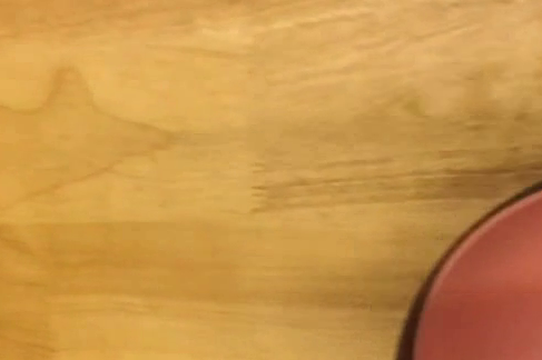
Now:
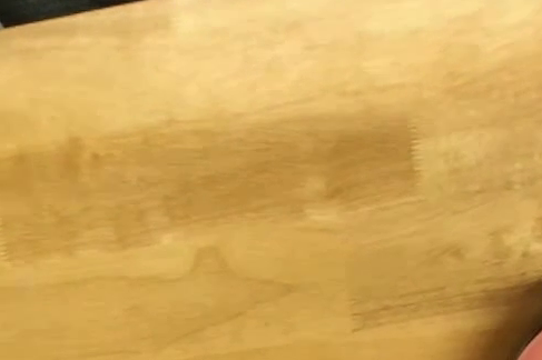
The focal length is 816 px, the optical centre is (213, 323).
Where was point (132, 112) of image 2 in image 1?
out of view
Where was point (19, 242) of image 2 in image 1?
out of view
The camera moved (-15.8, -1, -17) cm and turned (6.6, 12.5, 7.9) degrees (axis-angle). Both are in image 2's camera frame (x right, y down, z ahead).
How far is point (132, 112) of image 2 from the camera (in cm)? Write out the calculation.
Same point in image 1: out of view, so can't triangulate
Estimated depth: about 52.2 cm
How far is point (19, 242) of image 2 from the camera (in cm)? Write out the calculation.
Same point in image 1: out of view, so can't triangulate
Estimated depth: about 55.0 cm
